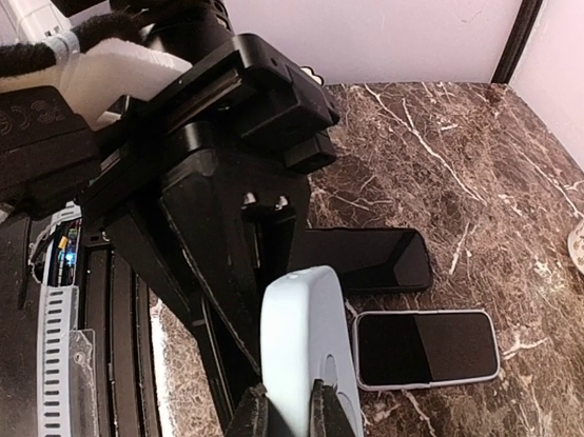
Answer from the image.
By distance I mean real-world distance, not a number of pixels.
Operator: How much is the distance from the point at <218, 242> to the point at <490, 300>? Round it.
Robot: about 36 centimetres
Operator: Locate a dark phone and estimate the distance from the camera (centimetres).
Robot: <366, 260>, 37 centimetres
Operator: Point to a pale-rimmed phone, then give the depth in centimetres.
Robot: <427, 348>, 31 centimetres
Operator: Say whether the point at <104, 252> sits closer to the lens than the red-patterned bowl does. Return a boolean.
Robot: I don't see a red-patterned bowl.
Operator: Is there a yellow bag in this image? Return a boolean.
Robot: false
